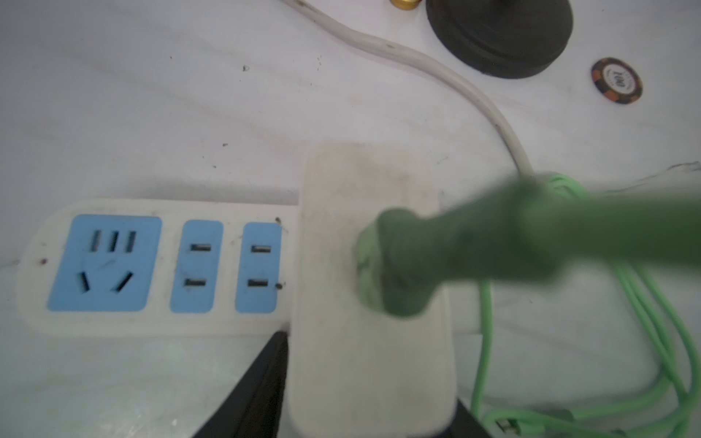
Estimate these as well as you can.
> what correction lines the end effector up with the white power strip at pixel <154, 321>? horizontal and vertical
left: 7.1 centimeters, up: 1.2 centimeters
